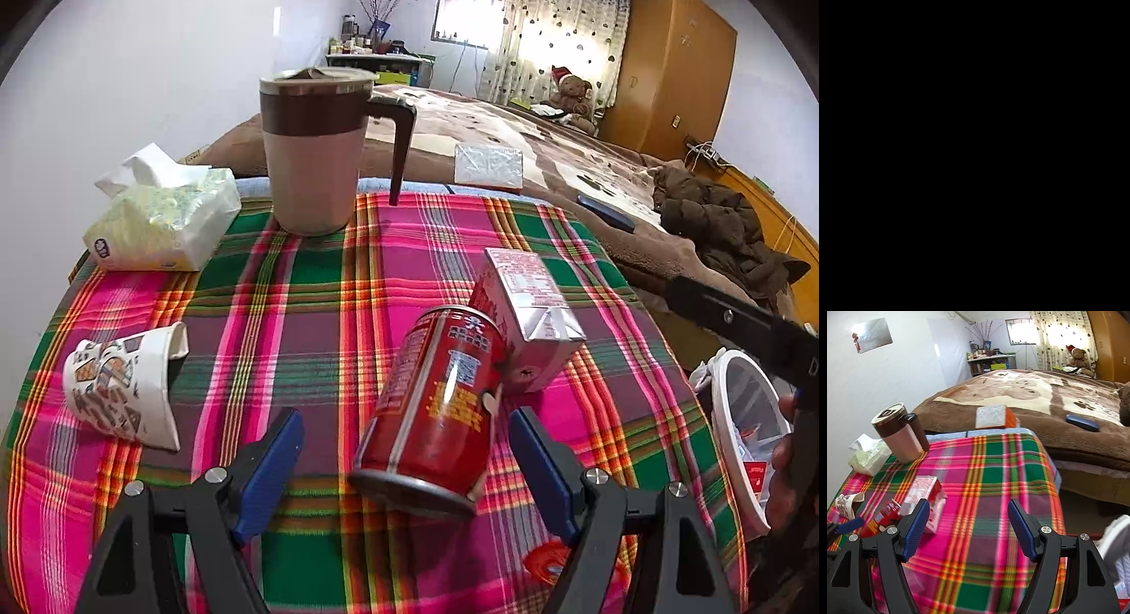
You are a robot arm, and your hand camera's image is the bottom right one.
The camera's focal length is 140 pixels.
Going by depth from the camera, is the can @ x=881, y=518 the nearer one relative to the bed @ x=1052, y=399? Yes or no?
Yes.
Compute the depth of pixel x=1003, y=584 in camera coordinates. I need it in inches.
4.7 in.
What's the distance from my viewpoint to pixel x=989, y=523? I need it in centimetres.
18.3 cm.
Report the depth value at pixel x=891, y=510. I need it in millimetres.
164 mm.
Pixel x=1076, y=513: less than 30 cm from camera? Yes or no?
No.
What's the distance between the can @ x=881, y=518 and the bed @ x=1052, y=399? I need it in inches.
32.1 in.
